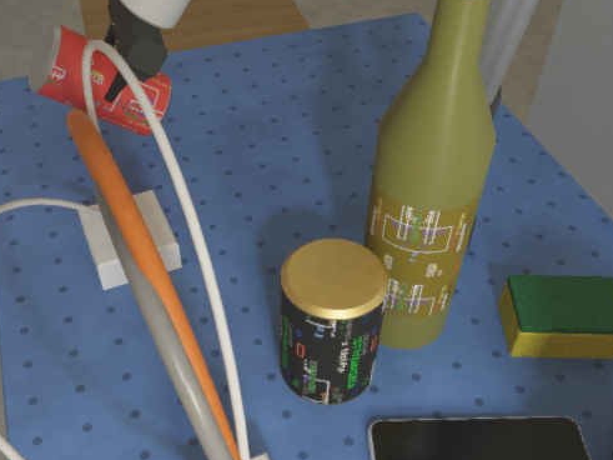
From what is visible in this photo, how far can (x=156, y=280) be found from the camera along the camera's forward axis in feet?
1.211

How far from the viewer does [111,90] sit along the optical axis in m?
0.664

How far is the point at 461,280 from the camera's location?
25.04 inches

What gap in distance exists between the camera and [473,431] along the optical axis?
0.517 meters

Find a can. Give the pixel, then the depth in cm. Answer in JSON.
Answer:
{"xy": [331, 319], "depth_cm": 46.4}

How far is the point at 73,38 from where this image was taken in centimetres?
65.7

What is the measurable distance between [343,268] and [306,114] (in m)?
0.355

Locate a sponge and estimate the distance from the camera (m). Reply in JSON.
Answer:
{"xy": [564, 316], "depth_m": 0.560}

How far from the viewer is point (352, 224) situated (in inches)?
26.92

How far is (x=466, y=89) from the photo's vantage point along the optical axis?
43.6 cm

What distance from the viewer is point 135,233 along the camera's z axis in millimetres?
375

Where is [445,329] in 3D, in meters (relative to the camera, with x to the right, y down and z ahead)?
(0.115, 0.082, 0.595)

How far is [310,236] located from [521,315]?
205 mm

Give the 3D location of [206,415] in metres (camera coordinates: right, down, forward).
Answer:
(-0.051, 0.095, 0.362)
